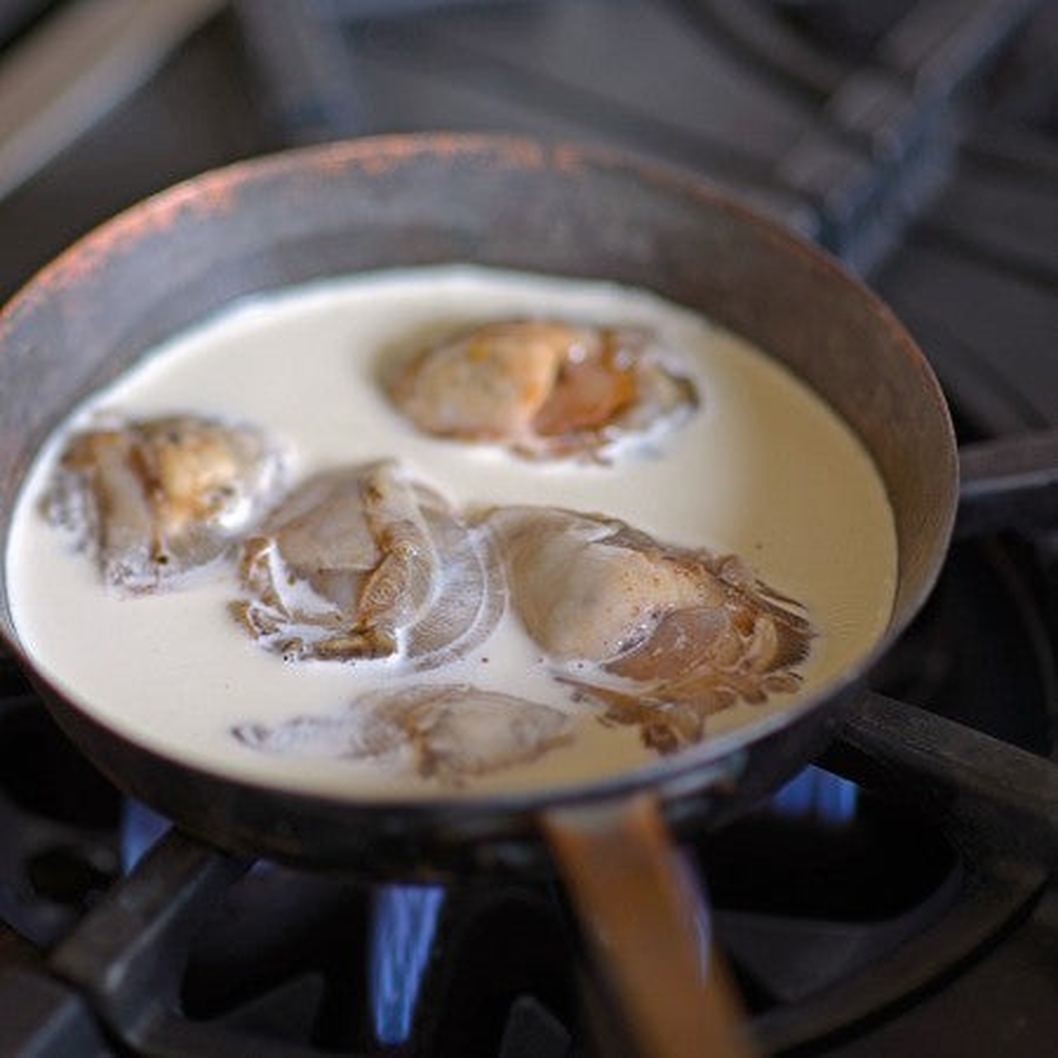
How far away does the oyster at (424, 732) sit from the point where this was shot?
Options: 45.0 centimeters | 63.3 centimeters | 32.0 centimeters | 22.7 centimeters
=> 45.0 centimeters
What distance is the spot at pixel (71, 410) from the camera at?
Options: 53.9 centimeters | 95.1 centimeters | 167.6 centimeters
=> 53.9 centimeters
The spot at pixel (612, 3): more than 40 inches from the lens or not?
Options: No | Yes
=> No
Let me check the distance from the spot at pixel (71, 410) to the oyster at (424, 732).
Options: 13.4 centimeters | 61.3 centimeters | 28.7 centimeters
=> 13.4 centimeters
